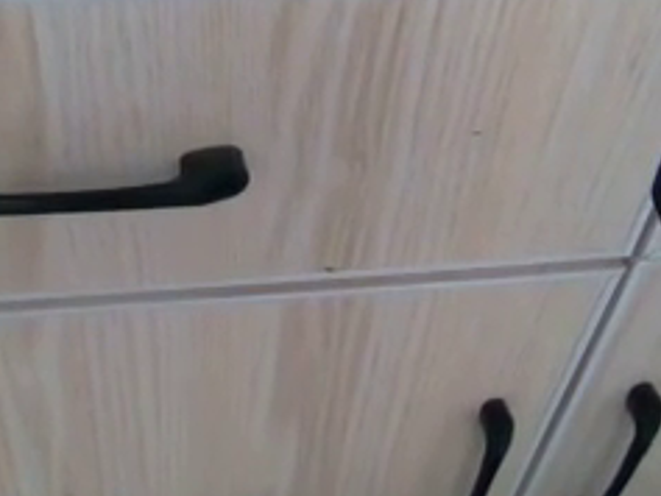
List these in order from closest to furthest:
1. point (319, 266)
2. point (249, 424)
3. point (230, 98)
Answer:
point (230, 98) → point (319, 266) → point (249, 424)

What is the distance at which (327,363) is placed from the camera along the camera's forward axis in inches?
14.47

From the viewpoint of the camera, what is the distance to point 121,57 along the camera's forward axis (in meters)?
0.242

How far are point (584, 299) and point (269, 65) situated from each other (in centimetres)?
18.3

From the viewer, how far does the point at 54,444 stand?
1.215ft

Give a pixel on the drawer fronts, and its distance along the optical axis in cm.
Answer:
(271, 90), 26.0 cm

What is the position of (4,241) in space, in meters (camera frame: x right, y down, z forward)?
(-0.105, -0.002, 0.282)

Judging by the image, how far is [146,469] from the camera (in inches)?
15.69

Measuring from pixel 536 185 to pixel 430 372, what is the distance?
0.348 feet

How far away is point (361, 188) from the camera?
0.982 feet

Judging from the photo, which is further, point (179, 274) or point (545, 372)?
point (545, 372)

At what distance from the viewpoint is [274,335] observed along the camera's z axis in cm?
34.8

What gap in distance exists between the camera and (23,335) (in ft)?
1.040

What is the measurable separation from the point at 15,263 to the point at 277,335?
0.344 ft

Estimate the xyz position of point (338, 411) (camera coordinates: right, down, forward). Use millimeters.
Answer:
(2, 70, 396)

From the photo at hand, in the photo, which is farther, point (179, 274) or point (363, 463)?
point (363, 463)

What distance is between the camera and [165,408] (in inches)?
14.47

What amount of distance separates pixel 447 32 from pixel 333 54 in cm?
3.3
